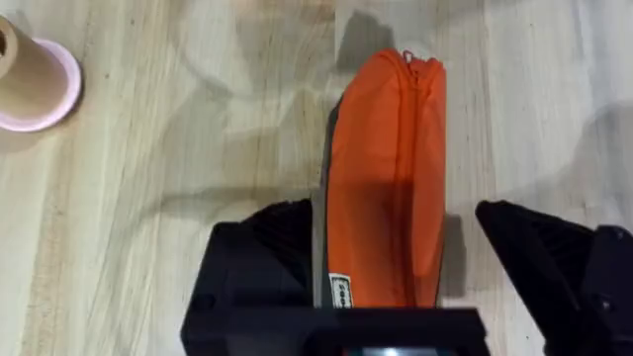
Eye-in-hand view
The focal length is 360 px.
Q: Length of the straight line joining the spot at <575, 138> and the orange bag near <386, 178> in meters? A rough figure will do.
A: About 0.21 meters.
Q: How far back from the lens is the orange bag near <386, 178> in meters? A rough figure will do.
A: About 0.21 meters.
Q: Is the spot at <395, 205> further back in the scene than the spot at <575, 138>? Write 1 for yes and 0 for no.
A: 0
Q: The spot at <589, 196> to the spot at <80, 220>, how far in meters? A rough figure will do.
A: About 0.42 meters.
